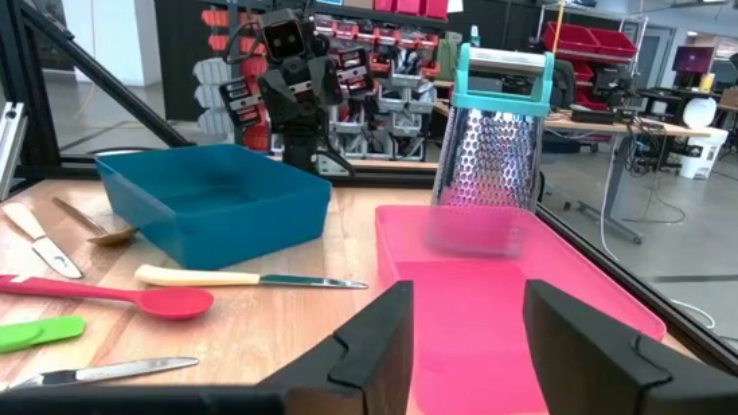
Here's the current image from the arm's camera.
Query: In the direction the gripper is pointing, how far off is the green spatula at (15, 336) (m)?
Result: Along the gripper's pointing direction, the green spatula at (15, 336) lies ahead of the fingertips by 0.169 m.
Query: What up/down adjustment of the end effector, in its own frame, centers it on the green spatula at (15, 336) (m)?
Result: The up/down offset of the green spatula at (15, 336) from the tool axis, in the gripper's own frame, is 0.136 m down.
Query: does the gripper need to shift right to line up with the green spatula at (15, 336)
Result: No.
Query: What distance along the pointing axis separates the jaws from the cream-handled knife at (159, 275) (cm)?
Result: Moving straight along its axis, the tool tip reaches the level of the cream-handled knife at (159, 275) after 25.9 cm.
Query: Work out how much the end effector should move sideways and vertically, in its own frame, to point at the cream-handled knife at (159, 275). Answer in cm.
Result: In gripper coordinates, pointing the fingers straight at the cream-handled knife at (159, 275) calls for a shift of 25.9 cm to the left and 13.3 cm down.
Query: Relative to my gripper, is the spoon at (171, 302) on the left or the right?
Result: From the hand's current position, the spoon at (171, 302) is to the left.
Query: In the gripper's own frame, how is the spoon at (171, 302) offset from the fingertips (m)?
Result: In gripper coordinates, the offset from the fingertips to the spoon at (171, 302) is 0.228 m to the left, 0.139 m down and 0.221 m forward.
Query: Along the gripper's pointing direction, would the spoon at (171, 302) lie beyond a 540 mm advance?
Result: No.
